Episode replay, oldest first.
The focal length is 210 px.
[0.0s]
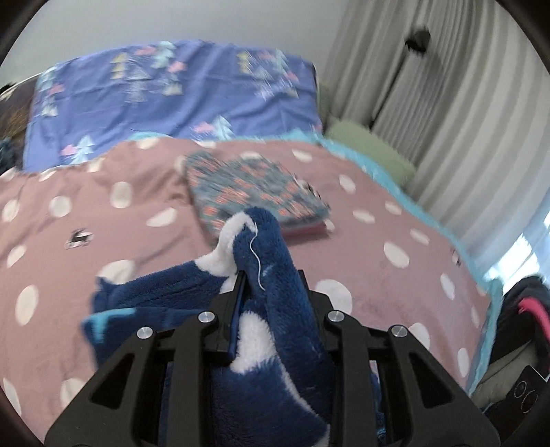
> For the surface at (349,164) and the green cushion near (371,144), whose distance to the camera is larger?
The green cushion near (371,144).
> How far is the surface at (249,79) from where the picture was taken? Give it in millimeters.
835 mm.
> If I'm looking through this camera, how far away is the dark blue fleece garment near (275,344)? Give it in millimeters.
73 mm.
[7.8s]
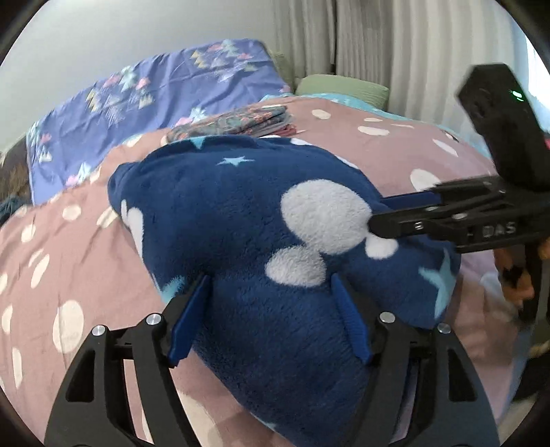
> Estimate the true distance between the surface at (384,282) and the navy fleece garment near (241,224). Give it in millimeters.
92 mm.
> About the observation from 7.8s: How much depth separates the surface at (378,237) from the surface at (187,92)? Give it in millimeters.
701 mm.
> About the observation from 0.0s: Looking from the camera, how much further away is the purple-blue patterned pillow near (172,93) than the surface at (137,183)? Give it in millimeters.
230 mm.
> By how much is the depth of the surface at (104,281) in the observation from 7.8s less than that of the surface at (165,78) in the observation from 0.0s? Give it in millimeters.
462 mm.
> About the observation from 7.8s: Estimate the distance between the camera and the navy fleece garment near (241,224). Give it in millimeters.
124 mm.
